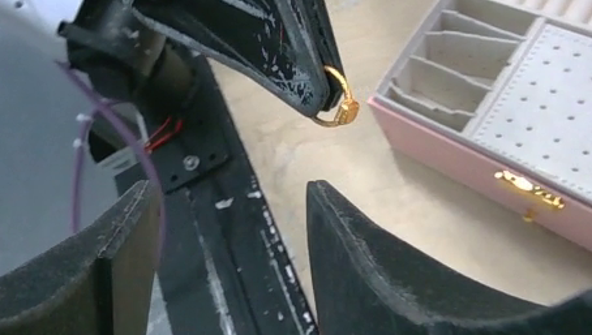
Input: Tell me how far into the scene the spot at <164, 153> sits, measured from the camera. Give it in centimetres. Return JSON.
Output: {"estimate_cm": 51.9}
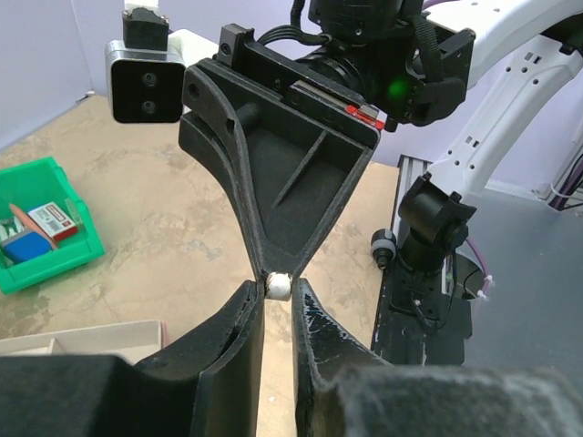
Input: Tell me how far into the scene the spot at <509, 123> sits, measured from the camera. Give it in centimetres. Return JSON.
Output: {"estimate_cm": 43.6}
